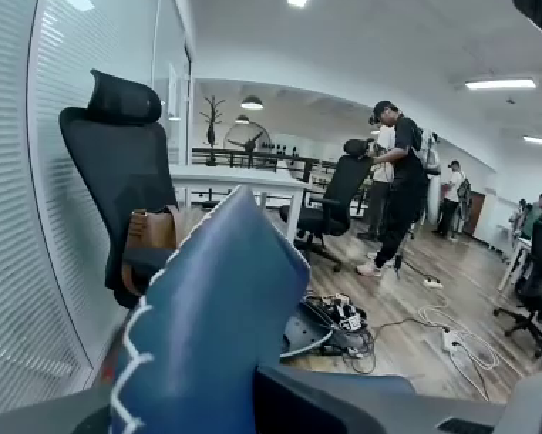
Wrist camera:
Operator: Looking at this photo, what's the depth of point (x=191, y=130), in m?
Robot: 3.318 metres
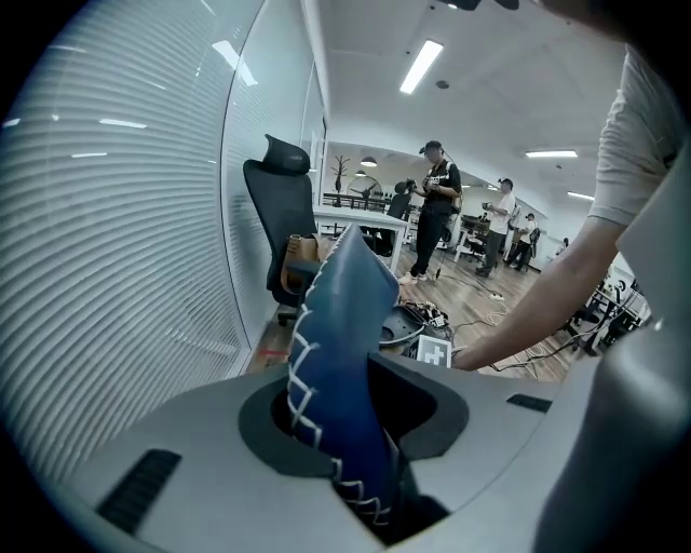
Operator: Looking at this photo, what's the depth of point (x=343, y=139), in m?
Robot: 2.828 metres
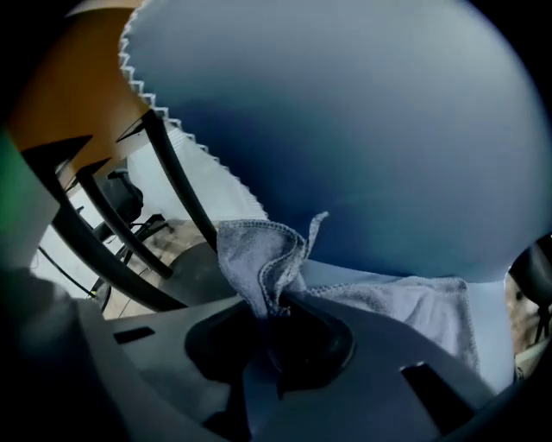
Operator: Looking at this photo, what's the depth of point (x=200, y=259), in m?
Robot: 0.685 metres
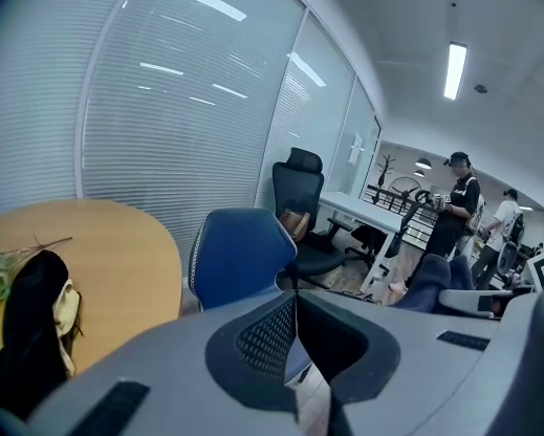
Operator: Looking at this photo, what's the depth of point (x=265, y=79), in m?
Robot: 0.827 metres
